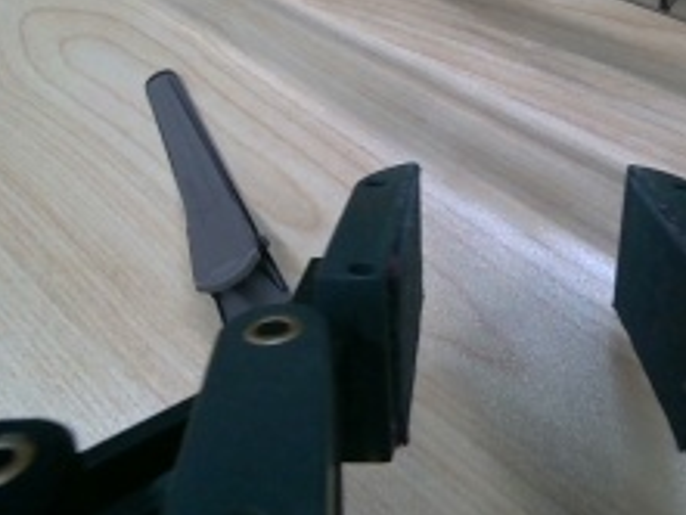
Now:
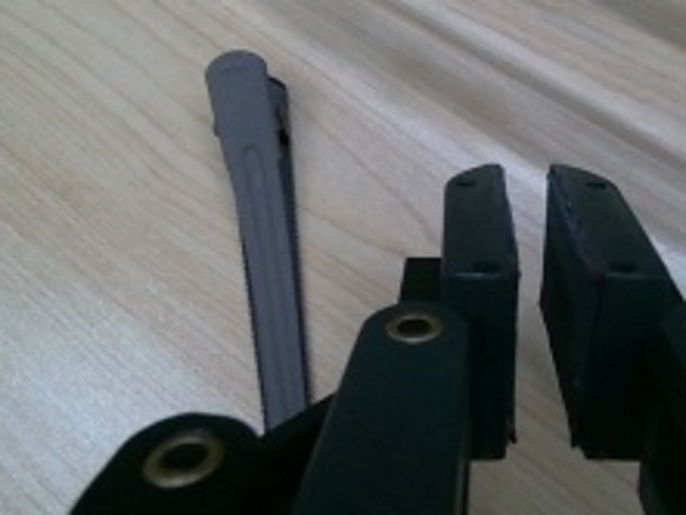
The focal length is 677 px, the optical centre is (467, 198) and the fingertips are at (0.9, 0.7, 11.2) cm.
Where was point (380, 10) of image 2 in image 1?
[440, 100]
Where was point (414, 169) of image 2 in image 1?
[469, 253]
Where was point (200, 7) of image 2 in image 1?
[265, 101]
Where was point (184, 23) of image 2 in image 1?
[249, 115]
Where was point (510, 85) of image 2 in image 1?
[573, 168]
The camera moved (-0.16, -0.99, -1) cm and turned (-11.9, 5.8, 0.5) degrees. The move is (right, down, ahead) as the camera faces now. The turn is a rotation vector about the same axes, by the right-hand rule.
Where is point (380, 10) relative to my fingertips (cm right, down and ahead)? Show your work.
Match in image 1: (440, 100)
Lens distortion: small
Without the rotation = (440, 100) rotated by (11.9, -5.8, -0.5) degrees = (366, -52)
Parallax in y = -52 - 10 = -62 px
Pixels from centre = -52 - 198 = -250 px
Depth = (focal length * move down - pixels from centre * move ahead) / parallax = (677 * (-0.99) - (-250) * (-1)) / (-62) = (-670.23 - 250) / (-62) = -920.23 / (-62) = 14.8 cm
Right of the camera = (x - centre x) * depth / focal length = (380 - 467) * 14.8 / 677 = -1.9 cm
Down from the camera = (y - centre y) * depth / focal length = (10 - 198) * 14.8 / 677 = -4.1 cm
From the fingertips = (right, down, depth) - fingertips = (-1.9, -4.1, 14.8) - (0.9, 0.7, 11.2) = (-2.8, -4.8, 3.6) cm
Between the fingers? no
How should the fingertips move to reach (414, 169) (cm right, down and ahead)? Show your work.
Match in image 1: (469, 253)
Lens distortion: small
Without the rotation = (469, 253) rotated by (11.9, -5.8, -0.5) degrees = (400, 112)
Parallax in y = 112 - 169 = -57 px
Pixels from centre = 112 - 198 = -86 px
Depth = (focal length * move down - pixels from centre * move ahead) / parallax = (677 * (-0.99) - (-86) * (-1)) / (-57) = (-670.23 - 86) / (-57) = -756.23 / (-57) = 13.3 cm
Right of the camera = (x - centre x) * depth / focal length = (414 - 467) * 13.3 / 677 = -1.0 cm
Down from the camera = (y - centre y) * depth / focal length = (169 - 198) * 13.3 / 677 = -0.6 cm
From the fingertips = (right, down, depth) - fingertips = (-1.0, -0.6, 13.3) - (0.9, 0.7, 11.2) = (-1.9, -1.3, 2.1) cm
Between the fingers? no
